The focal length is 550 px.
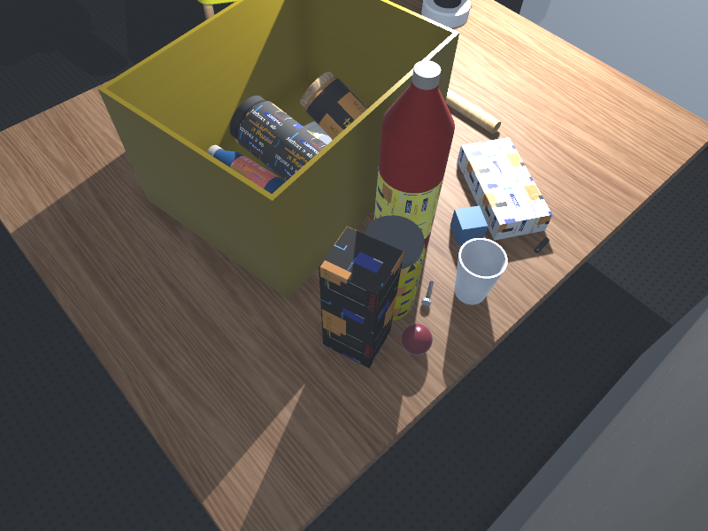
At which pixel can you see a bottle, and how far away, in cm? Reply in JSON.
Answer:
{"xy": [415, 150], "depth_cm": 65.0}

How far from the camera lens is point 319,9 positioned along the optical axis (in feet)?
3.037

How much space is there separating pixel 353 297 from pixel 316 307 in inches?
7.53

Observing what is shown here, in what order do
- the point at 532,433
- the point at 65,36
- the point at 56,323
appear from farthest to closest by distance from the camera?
the point at 65,36
the point at 56,323
the point at 532,433

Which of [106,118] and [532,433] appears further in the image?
[532,433]

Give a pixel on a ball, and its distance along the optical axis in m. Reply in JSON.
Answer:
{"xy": [416, 339], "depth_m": 0.725}

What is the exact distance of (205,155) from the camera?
0.652m

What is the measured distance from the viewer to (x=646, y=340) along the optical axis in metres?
1.566

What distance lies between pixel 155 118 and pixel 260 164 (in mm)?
191

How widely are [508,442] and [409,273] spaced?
901 mm

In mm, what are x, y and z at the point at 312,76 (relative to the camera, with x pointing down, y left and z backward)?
(-360, 78, -1055)

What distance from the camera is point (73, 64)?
2.171 metres

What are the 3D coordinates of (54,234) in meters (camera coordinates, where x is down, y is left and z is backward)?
(-0.048, 0.462, -0.854)

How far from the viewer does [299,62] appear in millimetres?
1022

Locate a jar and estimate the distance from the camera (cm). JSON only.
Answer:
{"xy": [332, 104], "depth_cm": 88.0}

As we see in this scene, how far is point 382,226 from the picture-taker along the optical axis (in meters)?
0.692

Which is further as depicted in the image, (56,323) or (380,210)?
(56,323)

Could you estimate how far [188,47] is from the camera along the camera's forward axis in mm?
789

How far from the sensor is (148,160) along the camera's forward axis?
77.3cm

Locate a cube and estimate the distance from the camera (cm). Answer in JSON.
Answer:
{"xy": [468, 224], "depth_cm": 83.2}

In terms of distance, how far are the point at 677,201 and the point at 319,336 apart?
1.596 m
